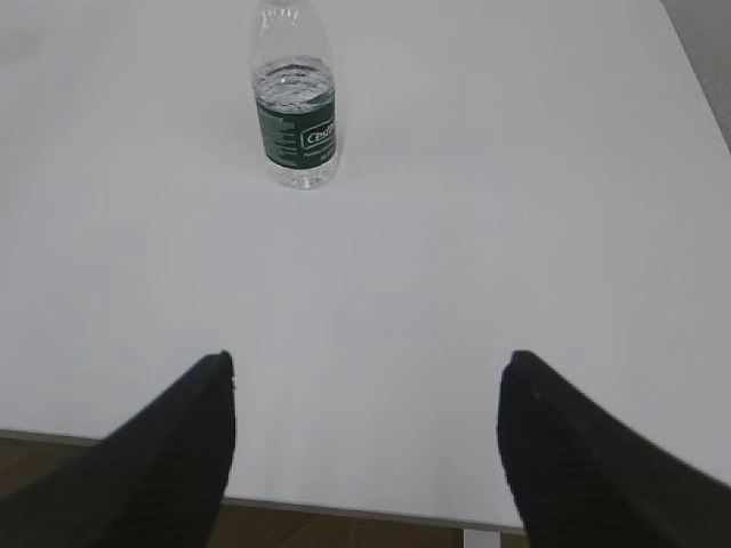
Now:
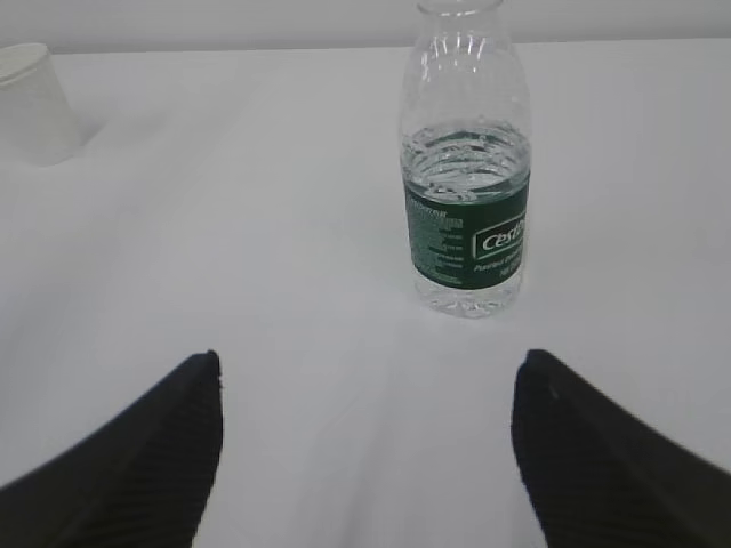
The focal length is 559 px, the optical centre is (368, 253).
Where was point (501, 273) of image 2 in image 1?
[322, 158]
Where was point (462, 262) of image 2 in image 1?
[295, 151]
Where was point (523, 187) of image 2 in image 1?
[331, 101]
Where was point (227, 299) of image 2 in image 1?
[126, 184]
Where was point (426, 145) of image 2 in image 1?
[268, 74]
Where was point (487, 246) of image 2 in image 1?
[310, 140]
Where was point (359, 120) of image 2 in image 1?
[214, 38]
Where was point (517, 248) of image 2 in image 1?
[331, 141]
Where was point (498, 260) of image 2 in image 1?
[318, 150]
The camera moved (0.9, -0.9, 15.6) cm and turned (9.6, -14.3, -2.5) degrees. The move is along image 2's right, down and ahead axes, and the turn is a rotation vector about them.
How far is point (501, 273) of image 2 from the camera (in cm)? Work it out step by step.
Match in image 1: (322, 158)
Lens distortion: small
With the camera's turn undone = (322, 158) rotated by (-9.6, 14.3, 2.5) degrees = (465, 254)
Parallax in x = 465 − 501 = -36 px
Pixels from centre = 465 − 368 = 97 px
Depth = (focal length × move right − pixels from centre × move ahead) / parallax = (559 × 0.9 − 97 × 15.6) / (-36) = (503.1 − 1513.2) / (-36) = -1010.1 / (-36) = 28.1 cm
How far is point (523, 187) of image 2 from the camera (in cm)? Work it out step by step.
Match in image 1: (331, 101)
Lens distortion: small
With the camera's turn undone = (331, 101) rotated by (-9.6, 14.3, 2.5) degrees = (476, 199)
Parallax in x = 476 − 523 = -47 px
Pixels from centre = 476 − 368 = 108 px
Depth = (focal length × move right − pixels from centre × move ahead) / parallax = (559 × 0.9 − 108 × 15.6) / (-47) = (503.1 − 1684.8) / (-47) = -1181.7 / (-47) = 25.1 cm
